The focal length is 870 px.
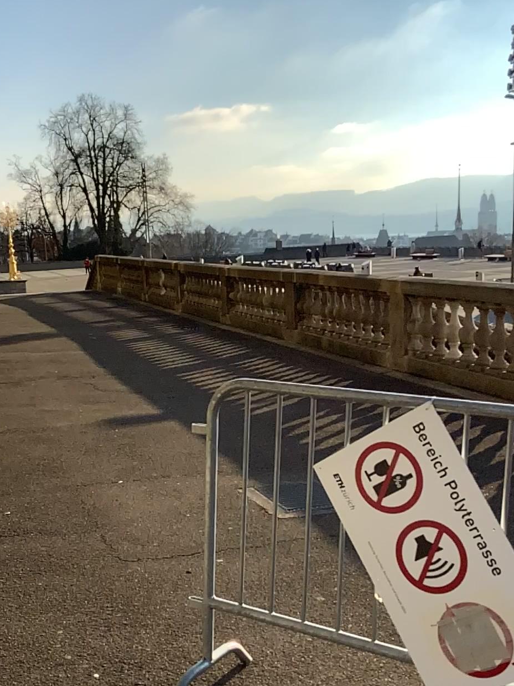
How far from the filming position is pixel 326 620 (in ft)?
11.9

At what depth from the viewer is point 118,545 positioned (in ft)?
14.6

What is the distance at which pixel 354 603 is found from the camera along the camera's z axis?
12.5 ft

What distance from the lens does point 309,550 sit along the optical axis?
430 cm

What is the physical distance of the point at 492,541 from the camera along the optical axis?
2.47 meters

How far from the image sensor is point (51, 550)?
4.38m

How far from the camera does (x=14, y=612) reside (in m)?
3.64

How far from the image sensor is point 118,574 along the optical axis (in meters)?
4.08

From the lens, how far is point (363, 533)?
264 cm
